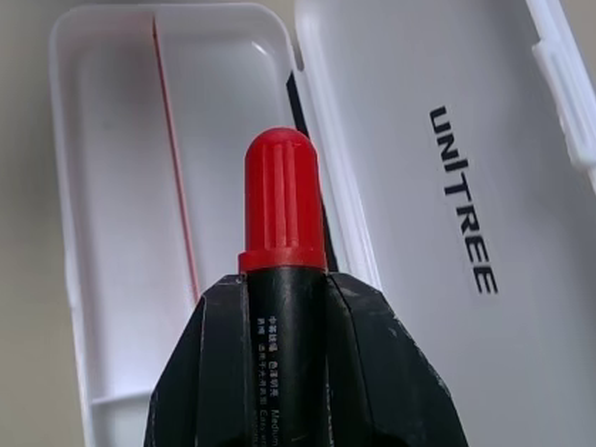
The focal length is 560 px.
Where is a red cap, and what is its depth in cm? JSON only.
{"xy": [283, 198], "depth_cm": 12.4}
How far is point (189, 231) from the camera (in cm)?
18.4
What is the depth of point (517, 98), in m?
0.130
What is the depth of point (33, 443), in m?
0.163
